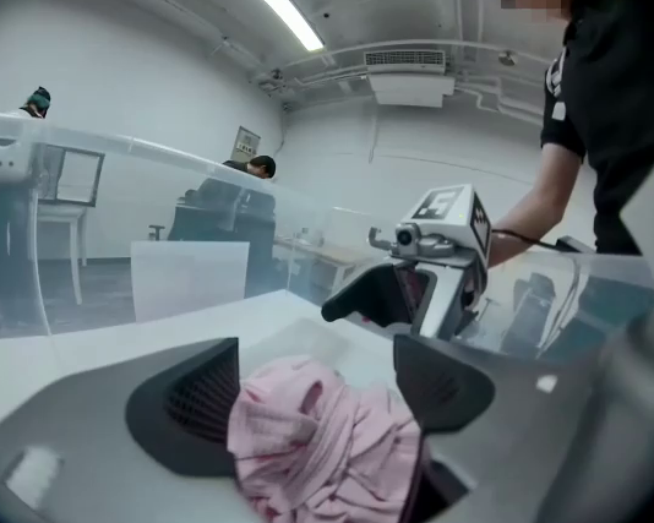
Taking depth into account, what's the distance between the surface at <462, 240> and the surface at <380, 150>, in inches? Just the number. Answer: 101.2
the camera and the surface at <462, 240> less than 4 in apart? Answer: No
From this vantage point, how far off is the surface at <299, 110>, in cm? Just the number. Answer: 262.1
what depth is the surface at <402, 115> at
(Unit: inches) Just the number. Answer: 78.5
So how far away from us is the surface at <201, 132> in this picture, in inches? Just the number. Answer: 69.1
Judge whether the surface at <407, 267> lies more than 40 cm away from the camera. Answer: No
